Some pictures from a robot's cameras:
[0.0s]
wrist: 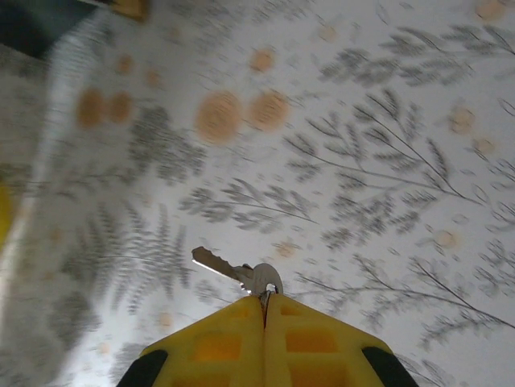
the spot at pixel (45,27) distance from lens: 30.2 cm
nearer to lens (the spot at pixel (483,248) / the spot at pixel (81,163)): the spot at pixel (483,248)
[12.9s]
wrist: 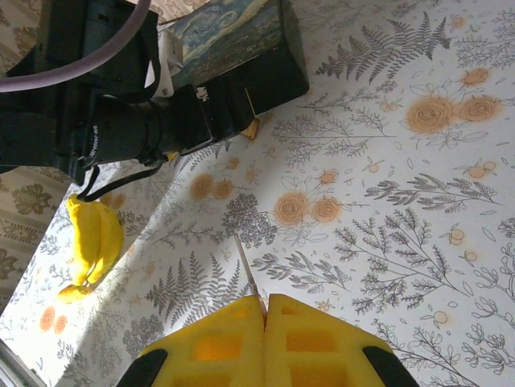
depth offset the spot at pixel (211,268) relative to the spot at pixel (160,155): 7.6 cm
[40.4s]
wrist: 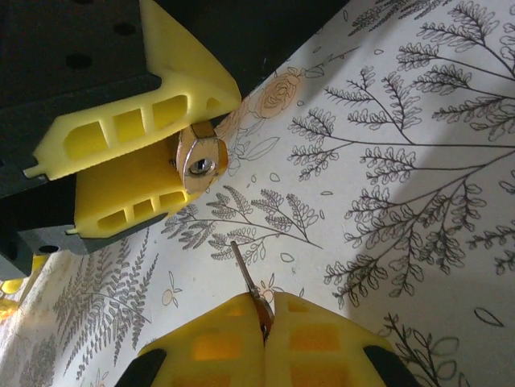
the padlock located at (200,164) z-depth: 11.4 cm
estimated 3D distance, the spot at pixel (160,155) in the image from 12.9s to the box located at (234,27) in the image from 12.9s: 21.8 cm
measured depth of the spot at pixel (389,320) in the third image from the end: 18.7 cm
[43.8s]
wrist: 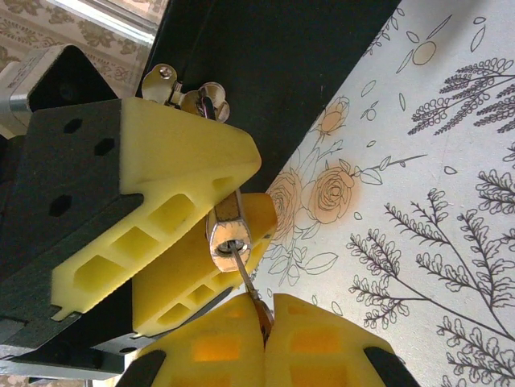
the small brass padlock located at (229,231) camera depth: 9.1 cm
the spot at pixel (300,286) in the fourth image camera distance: 14.4 cm
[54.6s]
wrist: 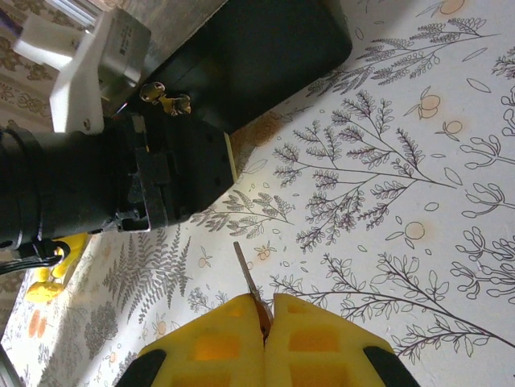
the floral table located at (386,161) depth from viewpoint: 17.3 cm
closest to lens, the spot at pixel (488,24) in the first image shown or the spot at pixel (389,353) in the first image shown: the spot at pixel (389,353) in the first image shown
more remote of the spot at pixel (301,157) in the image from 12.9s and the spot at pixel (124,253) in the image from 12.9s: the spot at pixel (124,253) in the image from 12.9s
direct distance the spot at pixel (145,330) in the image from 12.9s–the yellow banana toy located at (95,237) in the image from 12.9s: 15.2 cm
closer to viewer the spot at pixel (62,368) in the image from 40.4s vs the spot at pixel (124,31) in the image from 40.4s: the spot at pixel (124,31) in the image from 40.4s
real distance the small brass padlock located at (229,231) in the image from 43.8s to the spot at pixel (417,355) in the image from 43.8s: 6.7 cm
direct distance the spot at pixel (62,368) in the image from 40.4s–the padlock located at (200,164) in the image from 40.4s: 19.4 cm
